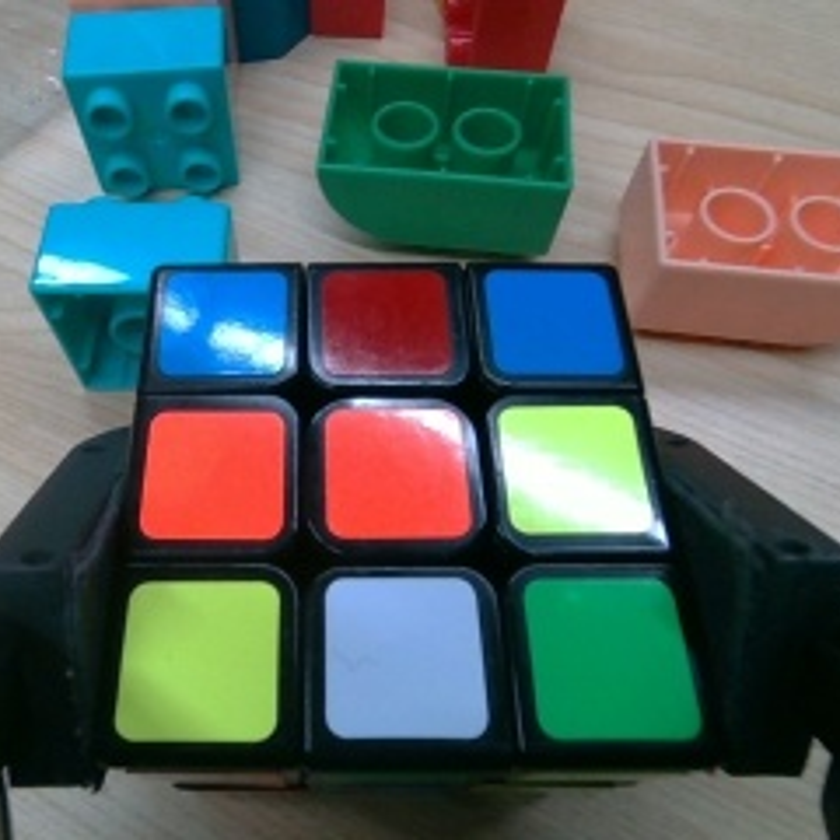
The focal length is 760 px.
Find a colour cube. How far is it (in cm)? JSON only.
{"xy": [400, 610], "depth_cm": 7.5}
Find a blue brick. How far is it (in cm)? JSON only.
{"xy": [141, 54], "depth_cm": 14.8}
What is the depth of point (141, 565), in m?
0.078
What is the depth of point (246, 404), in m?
0.086
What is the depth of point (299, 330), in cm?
9.0
